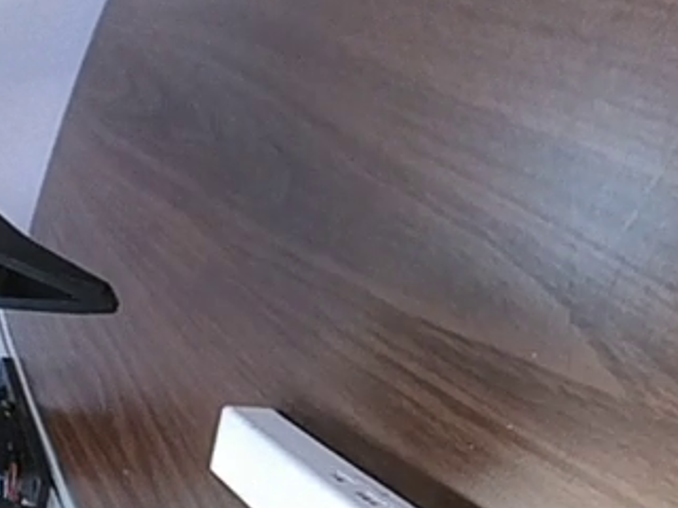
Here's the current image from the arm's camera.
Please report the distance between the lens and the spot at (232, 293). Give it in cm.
33.7 cm

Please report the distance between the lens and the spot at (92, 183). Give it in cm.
54.0 cm

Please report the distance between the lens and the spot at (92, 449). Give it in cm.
45.4 cm

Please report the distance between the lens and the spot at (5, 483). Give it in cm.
56.3 cm

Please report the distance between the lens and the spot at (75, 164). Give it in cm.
59.6 cm

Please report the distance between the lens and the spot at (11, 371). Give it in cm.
63.3 cm

